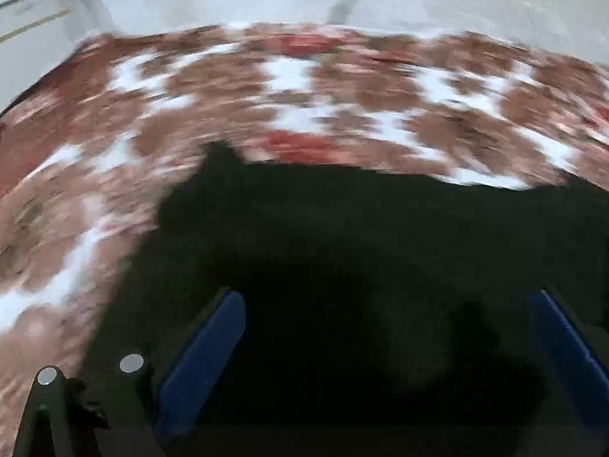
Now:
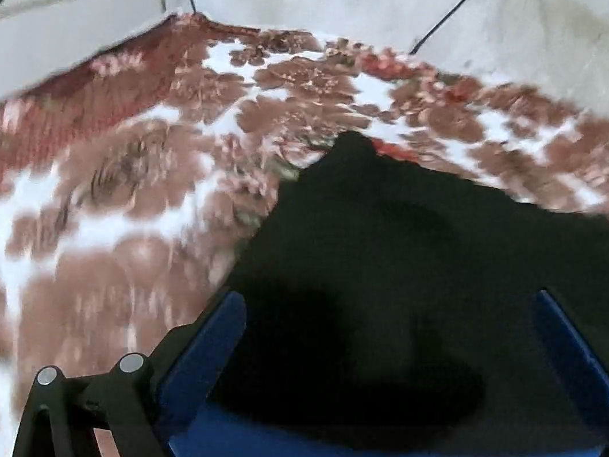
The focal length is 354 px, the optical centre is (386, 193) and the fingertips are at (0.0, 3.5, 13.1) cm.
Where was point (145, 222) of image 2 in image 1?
[38, 291]
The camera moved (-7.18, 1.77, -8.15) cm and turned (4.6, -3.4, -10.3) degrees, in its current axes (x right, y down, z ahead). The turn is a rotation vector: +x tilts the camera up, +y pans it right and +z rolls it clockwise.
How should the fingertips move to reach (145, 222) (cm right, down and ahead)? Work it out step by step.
In image 1: (38, 291)
Lens distortion: too large to triangulate
Depth by eye ≈ 27.1 cm
Right of the camera ≈ -22.4 cm
Down from the camera ≈ 2.7 cm
Offset = (right, down, depth) - fingertips = (-22.4, 2.7, 27.1) - (0.0, 3.5, 13.1) = (-22.4, -0.8, 14.0) cm
Between the fingers? no
